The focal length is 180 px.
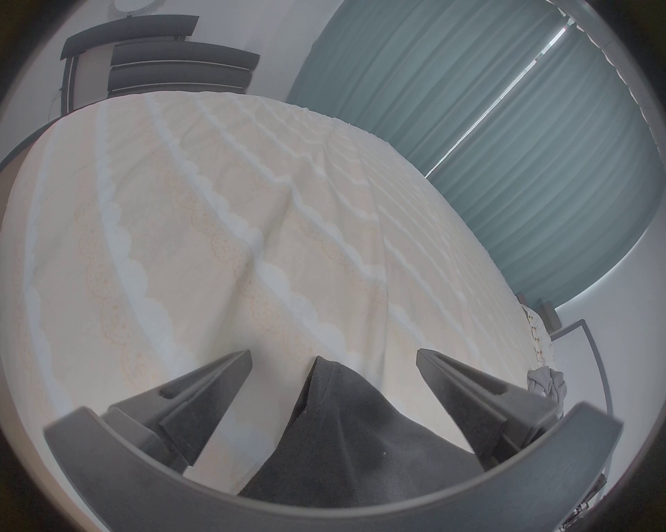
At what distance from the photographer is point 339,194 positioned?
21.6cm

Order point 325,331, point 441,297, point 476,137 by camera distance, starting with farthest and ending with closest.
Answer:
point 476,137
point 441,297
point 325,331

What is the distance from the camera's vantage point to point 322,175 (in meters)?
0.221

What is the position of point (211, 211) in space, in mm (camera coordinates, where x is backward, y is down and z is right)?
(-112, -40, -87)

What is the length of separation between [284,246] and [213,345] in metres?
0.081

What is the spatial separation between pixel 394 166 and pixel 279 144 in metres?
0.483

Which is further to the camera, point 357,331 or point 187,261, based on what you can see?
point 357,331

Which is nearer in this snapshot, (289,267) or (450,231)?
(289,267)

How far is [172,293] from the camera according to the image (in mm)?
74

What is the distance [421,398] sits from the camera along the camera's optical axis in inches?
4.81

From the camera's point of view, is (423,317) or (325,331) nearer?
(325,331)

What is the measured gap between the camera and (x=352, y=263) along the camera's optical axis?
159 millimetres

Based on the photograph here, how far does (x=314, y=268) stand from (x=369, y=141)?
28.83 inches

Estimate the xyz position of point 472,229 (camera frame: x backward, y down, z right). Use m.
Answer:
(-1.182, -0.295, 1.111)

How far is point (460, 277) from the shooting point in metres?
0.319

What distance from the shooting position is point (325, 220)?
172 mm

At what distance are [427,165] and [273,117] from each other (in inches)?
52.38

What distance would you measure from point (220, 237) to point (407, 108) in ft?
5.370

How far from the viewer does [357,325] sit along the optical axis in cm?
12.7

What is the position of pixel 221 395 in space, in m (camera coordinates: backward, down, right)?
(-0.059, 0.055, -0.047)

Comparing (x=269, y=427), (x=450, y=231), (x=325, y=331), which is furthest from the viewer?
(x=450, y=231)

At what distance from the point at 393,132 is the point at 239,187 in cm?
155.1

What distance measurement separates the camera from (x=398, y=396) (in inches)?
4.44
